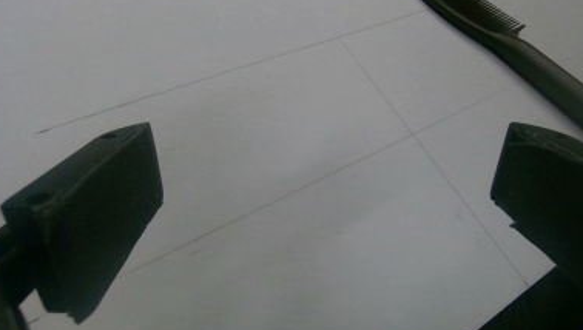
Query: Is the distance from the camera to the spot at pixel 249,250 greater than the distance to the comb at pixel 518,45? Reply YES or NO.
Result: NO.
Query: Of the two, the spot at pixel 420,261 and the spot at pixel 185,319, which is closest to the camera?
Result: spot at pixel 185,319
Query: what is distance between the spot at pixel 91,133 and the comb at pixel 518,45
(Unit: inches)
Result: 11.8
